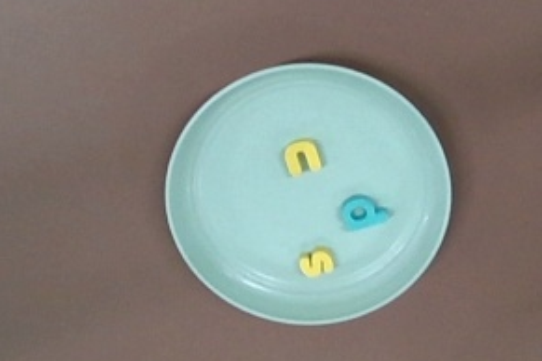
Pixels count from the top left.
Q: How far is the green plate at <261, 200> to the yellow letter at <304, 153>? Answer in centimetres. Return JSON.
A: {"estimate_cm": 4.8}
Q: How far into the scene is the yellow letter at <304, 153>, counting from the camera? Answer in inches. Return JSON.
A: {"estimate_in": 20.0}
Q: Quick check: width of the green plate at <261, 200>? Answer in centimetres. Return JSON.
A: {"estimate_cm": 19.6}
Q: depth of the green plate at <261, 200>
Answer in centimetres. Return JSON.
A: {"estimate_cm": 52.2}
